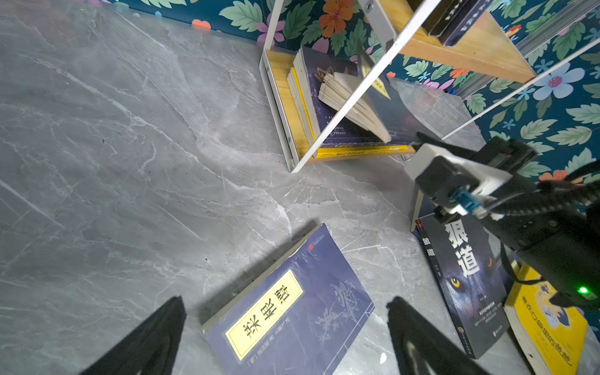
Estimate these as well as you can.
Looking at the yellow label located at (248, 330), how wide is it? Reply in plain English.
That'd be about 3.1 cm.
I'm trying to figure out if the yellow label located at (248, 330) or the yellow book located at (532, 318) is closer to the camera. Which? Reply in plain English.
The yellow label is the nearer one.
